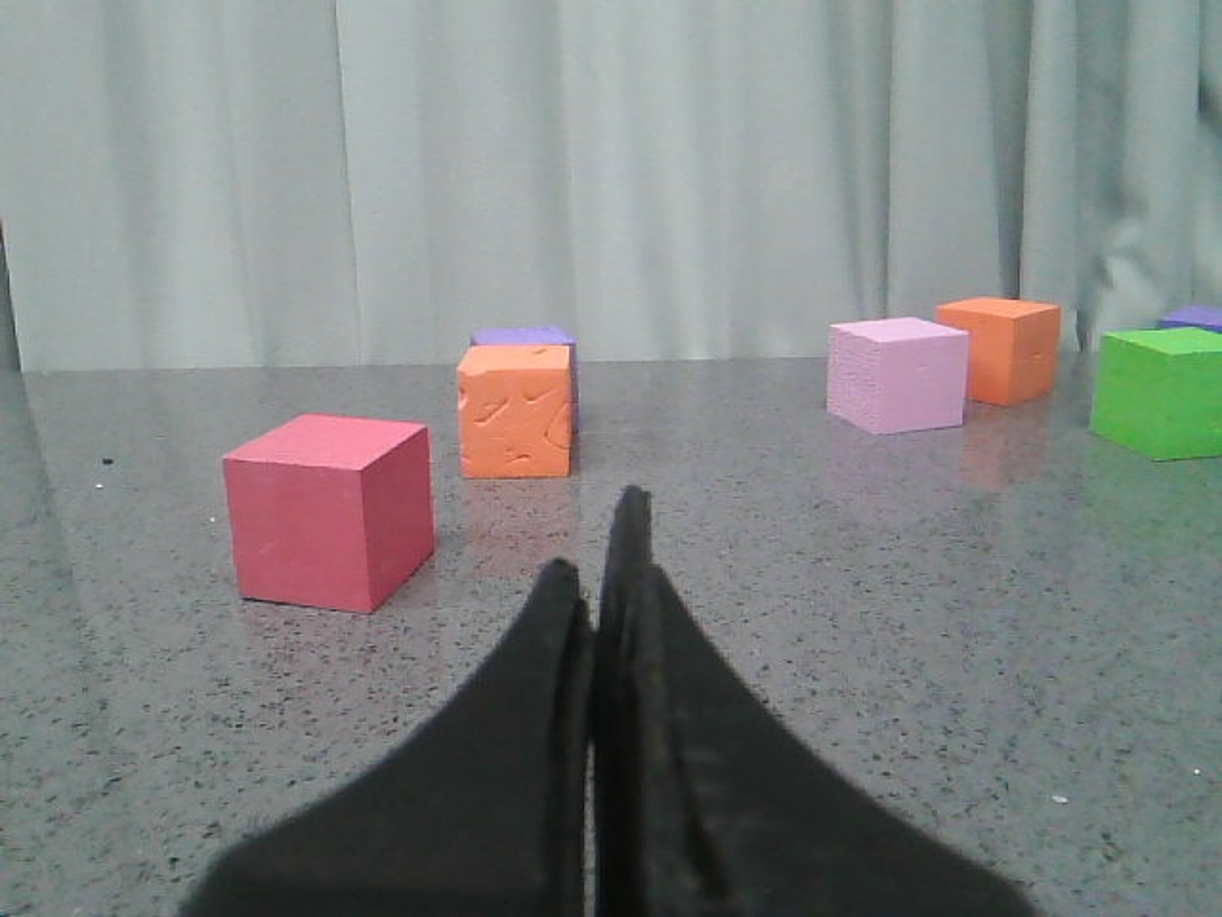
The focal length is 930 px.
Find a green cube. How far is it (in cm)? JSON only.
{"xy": [1159, 377], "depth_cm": 51.4}
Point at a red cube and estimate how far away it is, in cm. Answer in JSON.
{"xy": [329, 491], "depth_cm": 35.8}
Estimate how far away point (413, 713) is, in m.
0.305
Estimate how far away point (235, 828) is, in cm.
25.6
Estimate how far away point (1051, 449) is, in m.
0.544
